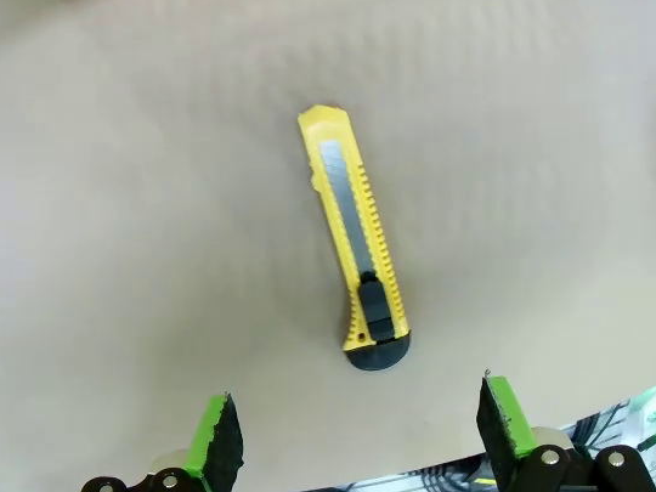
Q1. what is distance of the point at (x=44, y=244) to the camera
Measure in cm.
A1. Its depth is about 22.1 centimetres.

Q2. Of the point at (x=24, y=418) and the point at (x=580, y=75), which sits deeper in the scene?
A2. The point at (x=24, y=418), it's more distant.

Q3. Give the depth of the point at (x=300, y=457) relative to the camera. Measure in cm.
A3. 27.6 centimetres.

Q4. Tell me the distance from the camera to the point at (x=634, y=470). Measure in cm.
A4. The point at (x=634, y=470) sits about 7.4 centimetres away.

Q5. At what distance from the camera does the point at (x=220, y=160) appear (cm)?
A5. I'd estimate 20.8 centimetres.

